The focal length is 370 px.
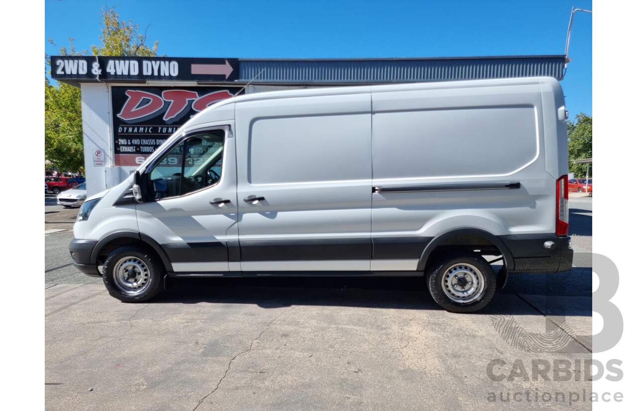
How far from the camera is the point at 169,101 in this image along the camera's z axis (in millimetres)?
11023

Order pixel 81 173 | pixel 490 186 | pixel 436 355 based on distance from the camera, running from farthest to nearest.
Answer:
pixel 81 173 > pixel 490 186 > pixel 436 355

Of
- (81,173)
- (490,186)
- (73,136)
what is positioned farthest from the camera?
(81,173)

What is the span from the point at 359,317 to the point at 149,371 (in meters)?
2.31

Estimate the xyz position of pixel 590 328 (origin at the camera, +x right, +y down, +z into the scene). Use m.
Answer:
(3.02, 1.36, 4.07)

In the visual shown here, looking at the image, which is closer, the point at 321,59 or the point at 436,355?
the point at 436,355

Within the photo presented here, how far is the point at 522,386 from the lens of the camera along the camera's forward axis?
9.81 ft

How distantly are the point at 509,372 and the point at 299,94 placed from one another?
363 cm

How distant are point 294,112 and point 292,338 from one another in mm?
2585

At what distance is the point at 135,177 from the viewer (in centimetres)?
458

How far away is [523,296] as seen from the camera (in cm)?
511

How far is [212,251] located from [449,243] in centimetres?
292

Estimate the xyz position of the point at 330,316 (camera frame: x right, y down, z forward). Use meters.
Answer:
(0.14, 1.34, 4.45)

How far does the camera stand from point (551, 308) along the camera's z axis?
15.4ft

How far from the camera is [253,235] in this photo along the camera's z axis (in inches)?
179

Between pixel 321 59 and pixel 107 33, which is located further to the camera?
pixel 107 33

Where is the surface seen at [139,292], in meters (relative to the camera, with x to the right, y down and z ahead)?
(-2.37, 1.15, 4.86)

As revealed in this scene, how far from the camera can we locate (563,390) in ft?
9.63

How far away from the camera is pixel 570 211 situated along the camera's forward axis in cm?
1584

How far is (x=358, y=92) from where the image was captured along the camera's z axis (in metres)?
4.42

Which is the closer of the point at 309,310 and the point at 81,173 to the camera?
the point at 309,310

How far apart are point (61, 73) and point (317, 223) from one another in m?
10.3

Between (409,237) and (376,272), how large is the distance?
61 cm
